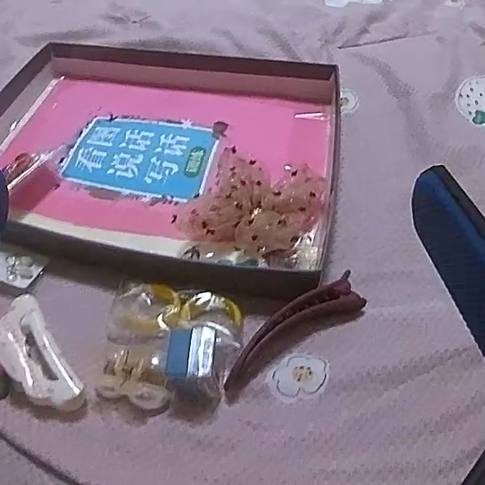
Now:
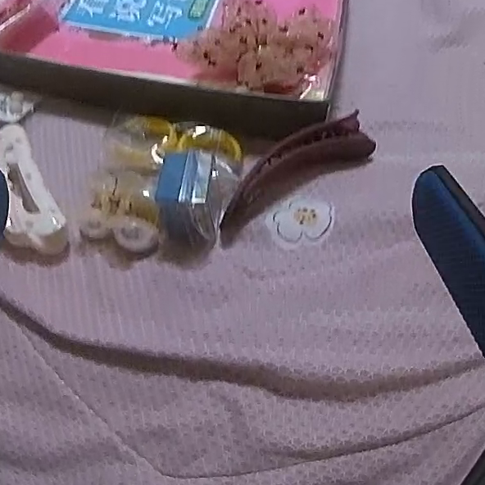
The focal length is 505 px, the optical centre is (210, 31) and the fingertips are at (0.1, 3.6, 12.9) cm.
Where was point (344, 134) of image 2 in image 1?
[336, 297]
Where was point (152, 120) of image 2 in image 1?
[157, 287]
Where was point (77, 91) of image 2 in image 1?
[83, 254]
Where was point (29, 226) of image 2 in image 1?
[51, 392]
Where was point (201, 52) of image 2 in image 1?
[199, 221]
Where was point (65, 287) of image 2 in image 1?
[87, 441]
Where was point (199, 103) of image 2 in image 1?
[200, 271]
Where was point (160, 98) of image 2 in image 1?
[163, 269]
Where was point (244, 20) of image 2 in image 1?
[239, 181]
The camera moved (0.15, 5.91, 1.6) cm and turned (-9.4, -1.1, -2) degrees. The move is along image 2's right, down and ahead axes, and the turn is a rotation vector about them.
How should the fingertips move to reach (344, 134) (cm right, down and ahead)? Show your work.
Same point in image 1: (336, 297)
Lens distortion: too large to triangulate
Depth ≈ 27.4 cm
Right of the camera ≈ 7.6 cm
Down from the camera ≈ 5.8 cm
From the fingertips = (right, down, depth) - fingertips = (7.6, 5.8, 27.4) - (0.1, 3.6, 12.9) = (7.5, 2.2, 14.5) cm
Between the fingers? no
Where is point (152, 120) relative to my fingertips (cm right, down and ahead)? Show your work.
Same point in image 1: (157, 287)
Lens distortion: too large to triangulate
Depth ≈ 30.1 cm
Right of the camera = (x - centre x) * depth / focal length = (152 - 210) * 30.1 / 505 = -3.5 cm
Down from the camera = (y - centre y) * depth / focal length = (120 - 31) * 30.1 / 505 = 5.3 cm
From the fingertips = (right, down, depth) - fingertips = (-3.5, 5.3, 30.1) - (0.1, 3.6, 12.9) = (-3.6, 1.7, 17.2) cm
Between the fingers? no
